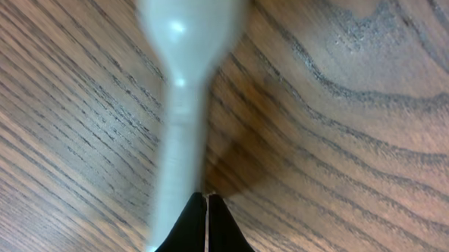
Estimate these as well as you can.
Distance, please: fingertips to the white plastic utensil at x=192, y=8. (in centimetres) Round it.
7 centimetres.
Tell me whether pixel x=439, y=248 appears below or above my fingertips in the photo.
Below.
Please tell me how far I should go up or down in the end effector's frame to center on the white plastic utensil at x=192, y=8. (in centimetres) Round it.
Up by 7 centimetres.
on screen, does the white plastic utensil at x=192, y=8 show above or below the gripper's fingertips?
Above.
